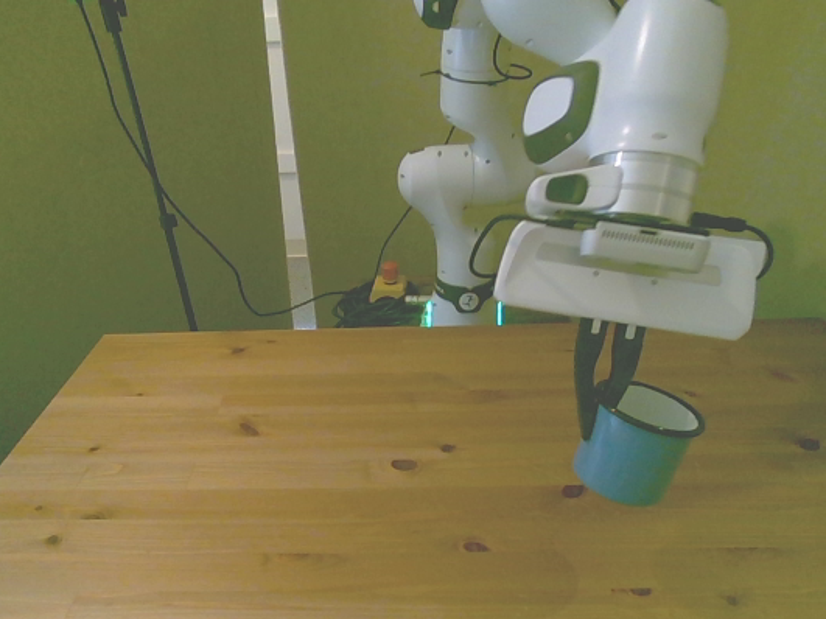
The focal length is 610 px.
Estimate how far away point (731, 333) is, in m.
0.478
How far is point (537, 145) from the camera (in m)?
0.543
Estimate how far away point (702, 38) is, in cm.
44.7
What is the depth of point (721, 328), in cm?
47.8
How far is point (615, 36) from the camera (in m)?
0.482
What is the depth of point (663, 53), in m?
0.448
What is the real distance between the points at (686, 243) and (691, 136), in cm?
7.9
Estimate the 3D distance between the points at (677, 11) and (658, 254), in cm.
17.4
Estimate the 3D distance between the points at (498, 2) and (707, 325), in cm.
42.3
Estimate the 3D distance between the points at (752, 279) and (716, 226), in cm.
5.0
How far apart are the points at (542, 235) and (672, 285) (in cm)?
10.9
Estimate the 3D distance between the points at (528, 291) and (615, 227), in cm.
8.1
